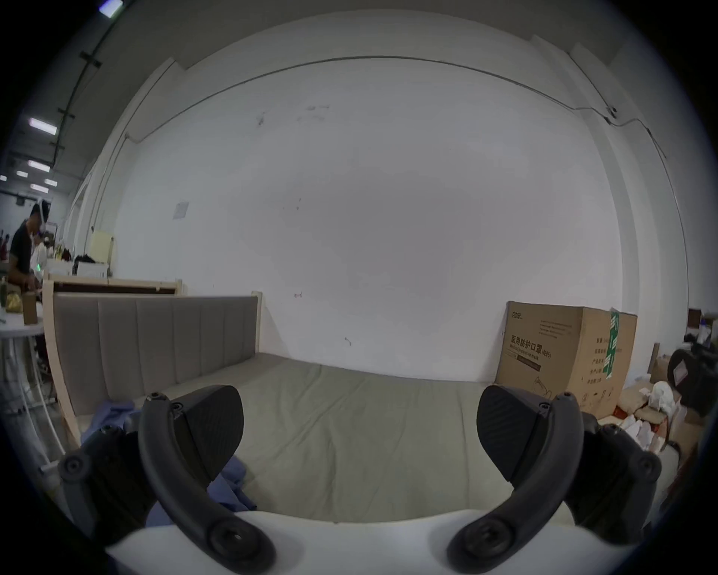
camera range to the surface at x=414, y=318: 1.154 m
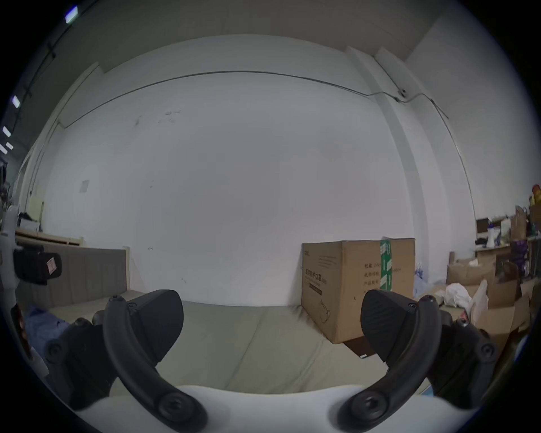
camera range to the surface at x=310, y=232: 1.263 m
